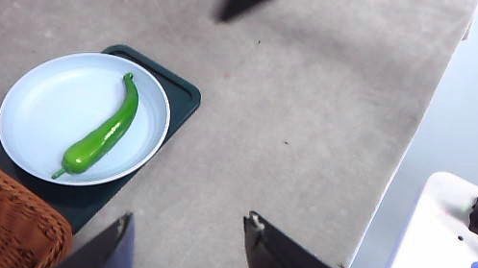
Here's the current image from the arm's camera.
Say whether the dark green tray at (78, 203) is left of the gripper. Yes.
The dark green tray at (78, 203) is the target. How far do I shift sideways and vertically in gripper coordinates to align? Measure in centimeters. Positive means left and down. 12.4, 16.4
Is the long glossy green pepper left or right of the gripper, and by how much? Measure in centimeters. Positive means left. 12.2
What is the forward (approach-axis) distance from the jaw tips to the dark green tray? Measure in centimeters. 31.3
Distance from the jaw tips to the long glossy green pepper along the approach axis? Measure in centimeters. 34.6
